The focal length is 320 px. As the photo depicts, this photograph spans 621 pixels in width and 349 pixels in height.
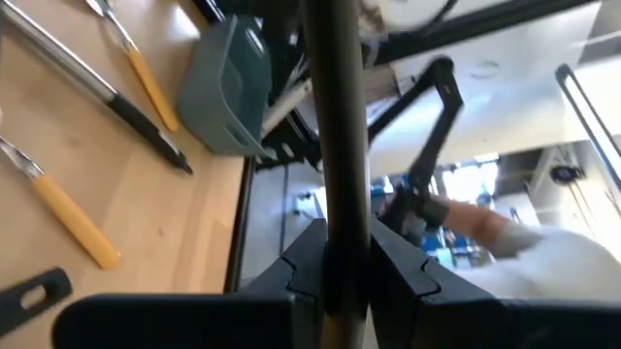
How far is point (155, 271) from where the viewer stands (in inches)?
12.66

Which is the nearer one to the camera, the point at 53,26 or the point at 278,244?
the point at 53,26

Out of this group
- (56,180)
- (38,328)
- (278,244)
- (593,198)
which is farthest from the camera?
(593,198)

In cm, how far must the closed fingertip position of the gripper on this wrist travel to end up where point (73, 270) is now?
25.0

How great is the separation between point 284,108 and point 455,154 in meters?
3.205

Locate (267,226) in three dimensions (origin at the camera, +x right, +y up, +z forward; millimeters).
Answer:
(-327, -347, 2243)

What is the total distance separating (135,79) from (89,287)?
21.6cm

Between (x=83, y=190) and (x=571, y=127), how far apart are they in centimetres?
382.0

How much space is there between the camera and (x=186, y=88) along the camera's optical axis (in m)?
0.390

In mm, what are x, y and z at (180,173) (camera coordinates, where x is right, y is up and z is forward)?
(-162, 6, 384)

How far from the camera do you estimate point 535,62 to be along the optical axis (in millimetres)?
2802

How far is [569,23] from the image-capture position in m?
2.638

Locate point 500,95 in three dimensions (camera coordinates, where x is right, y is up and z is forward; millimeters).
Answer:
(1791, 788, 2983)

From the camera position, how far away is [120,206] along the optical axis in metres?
0.297

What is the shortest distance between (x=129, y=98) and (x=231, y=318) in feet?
1.184

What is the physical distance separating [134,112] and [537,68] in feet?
11.377

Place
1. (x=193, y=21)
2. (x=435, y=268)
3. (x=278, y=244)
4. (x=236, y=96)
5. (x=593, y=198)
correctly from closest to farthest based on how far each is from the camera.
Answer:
(x=435, y=268)
(x=193, y=21)
(x=236, y=96)
(x=278, y=244)
(x=593, y=198)

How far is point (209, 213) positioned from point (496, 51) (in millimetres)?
3239

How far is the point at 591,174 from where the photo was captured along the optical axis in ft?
13.359

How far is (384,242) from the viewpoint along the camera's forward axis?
0.277ft

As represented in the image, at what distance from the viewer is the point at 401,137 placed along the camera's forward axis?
335.4 cm

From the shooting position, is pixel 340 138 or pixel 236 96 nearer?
pixel 340 138

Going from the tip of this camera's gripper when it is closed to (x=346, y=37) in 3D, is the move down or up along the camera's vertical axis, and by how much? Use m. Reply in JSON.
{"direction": "up", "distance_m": 0.047}

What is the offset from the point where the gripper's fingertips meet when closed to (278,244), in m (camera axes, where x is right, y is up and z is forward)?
(-0.266, -0.483, 2.241)

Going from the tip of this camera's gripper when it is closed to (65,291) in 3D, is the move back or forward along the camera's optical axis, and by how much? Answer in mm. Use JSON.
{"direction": "forward", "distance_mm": 94}

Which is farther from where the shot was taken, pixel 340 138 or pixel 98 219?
pixel 98 219

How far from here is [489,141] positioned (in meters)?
3.210
